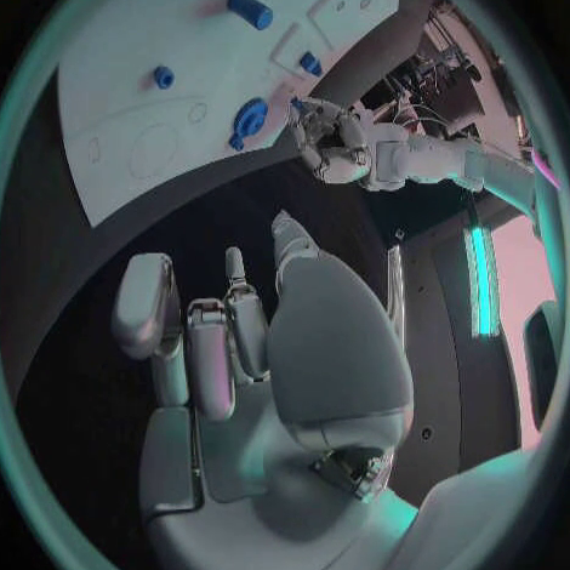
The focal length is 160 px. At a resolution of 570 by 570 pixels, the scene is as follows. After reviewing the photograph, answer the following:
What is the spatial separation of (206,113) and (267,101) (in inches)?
4.48

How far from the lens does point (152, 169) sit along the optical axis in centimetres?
13.8

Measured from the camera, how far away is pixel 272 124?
274 mm

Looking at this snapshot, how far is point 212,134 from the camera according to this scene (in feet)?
0.590

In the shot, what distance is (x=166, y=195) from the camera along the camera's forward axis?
21.3 cm

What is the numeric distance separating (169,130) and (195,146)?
0.059 meters

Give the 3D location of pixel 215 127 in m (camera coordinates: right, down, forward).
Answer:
(-0.095, -0.175, 0.173)

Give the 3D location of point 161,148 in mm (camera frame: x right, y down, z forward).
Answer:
(-140, -126, 129)

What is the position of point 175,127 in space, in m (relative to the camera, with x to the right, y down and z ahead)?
(-0.120, -0.139, 0.122)

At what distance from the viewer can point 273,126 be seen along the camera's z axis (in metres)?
0.284

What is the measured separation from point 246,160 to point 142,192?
0.263 meters

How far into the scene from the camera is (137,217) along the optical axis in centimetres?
18.1

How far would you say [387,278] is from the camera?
8.327ft

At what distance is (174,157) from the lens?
0.510 ft

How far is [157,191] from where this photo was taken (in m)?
0.184
